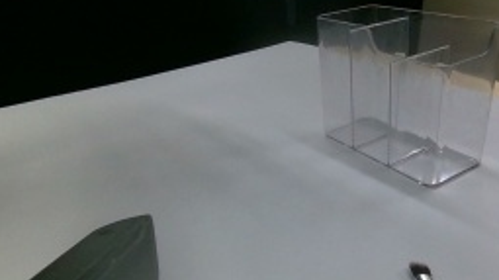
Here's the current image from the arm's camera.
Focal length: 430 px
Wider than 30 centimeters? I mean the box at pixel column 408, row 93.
nope
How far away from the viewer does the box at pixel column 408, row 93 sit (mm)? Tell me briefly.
The camera is separated from the box at pixel column 408, row 93 by 274 millimeters.
